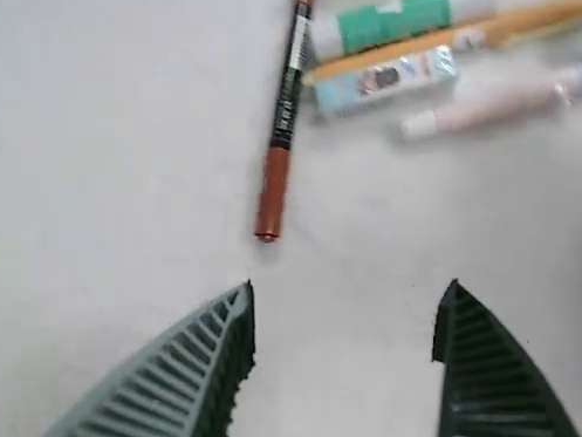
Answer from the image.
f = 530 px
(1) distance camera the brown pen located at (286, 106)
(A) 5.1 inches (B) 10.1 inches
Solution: B
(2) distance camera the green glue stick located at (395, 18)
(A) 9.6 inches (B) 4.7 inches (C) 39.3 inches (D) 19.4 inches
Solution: A
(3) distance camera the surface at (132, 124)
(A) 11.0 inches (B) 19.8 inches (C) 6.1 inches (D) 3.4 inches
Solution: A
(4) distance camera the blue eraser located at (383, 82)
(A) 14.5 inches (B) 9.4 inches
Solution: B
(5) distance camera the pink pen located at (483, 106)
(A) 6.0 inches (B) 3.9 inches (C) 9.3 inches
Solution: C
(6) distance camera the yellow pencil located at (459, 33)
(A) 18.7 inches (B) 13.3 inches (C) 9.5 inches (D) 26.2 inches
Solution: C
